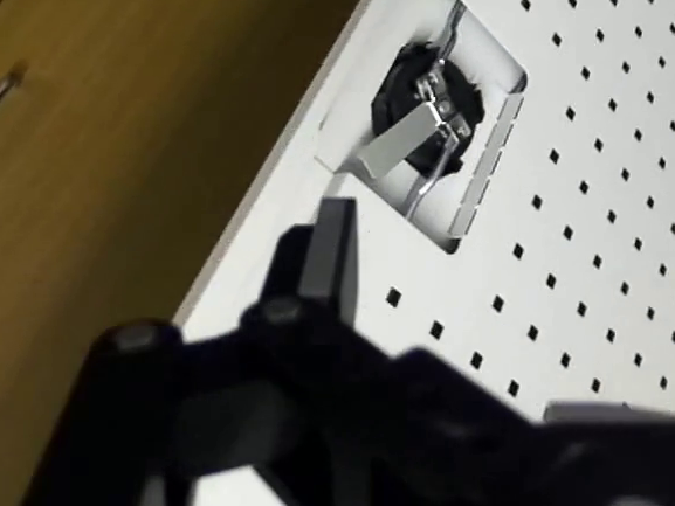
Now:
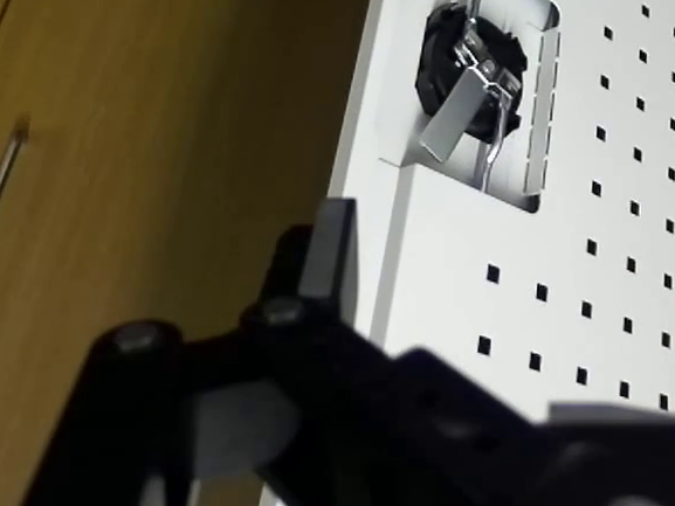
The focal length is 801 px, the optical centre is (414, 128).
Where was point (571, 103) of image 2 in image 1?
[515, 166]
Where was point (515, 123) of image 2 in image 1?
[455, 166]
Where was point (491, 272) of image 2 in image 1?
[393, 296]
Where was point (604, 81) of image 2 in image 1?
[554, 155]
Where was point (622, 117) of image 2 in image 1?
[563, 194]
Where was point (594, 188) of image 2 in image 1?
[516, 250]
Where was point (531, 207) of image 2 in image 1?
[450, 248]
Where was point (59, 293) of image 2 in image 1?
[1, 239]
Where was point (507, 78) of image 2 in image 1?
[459, 123]
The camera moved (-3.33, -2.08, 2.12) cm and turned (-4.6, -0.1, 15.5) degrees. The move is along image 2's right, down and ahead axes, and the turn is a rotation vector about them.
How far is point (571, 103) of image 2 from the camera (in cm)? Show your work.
Match in image 1: (515, 166)
Lens distortion: small
Corrected for the turn = (515, 166) rotated by (4.6, 0.1, -15.5) degrees = (514, 74)
Disparity in x = 514 - 571 = -57 px
Pixels from centre = 514 - 414 = 100 px
Depth = (focal length * move right - pixels from centre * move ahead) / disparity = (801 * (-3.33) - 100 * 2.12) / (-57) = (-2667.33 - 212) / (-57) = -2879.33 / (-57) = 50.5 cm
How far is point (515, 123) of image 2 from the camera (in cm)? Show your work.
Match in image 1: (455, 166)
Lens distortion: small
Corrected for the turn = (455, 166) rotated by (4.6, 0.1, -15.5) degrees = (456, 90)
Disparity in x = 456 - 515 = -59 px
Pixels from centre = 456 - 414 = 42 px
Depth = (focal length * move right - pixels from centre * move ahead) / disparity = (801 * (-3.33) - 42 * 2.12) / (-59) = (-2667.33 - 89.04) / (-59) = -2756.37 / (-59) = 46.7 cm
